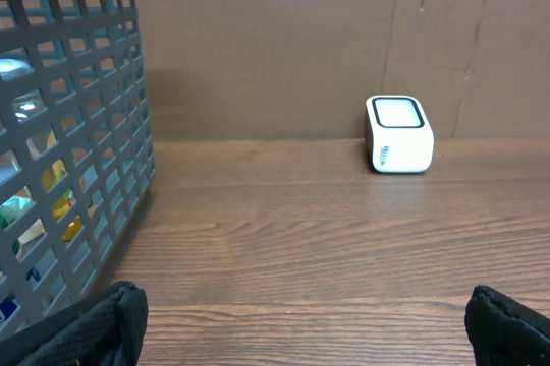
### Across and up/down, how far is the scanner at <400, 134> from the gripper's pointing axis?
right: 143 mm, down: 76 mm

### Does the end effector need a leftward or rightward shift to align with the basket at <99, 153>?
left

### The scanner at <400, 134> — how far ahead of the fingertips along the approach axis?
roughly 394 mm

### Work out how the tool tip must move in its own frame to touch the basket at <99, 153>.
left: 166 mm, down: 23 mm, forward: 181 mm

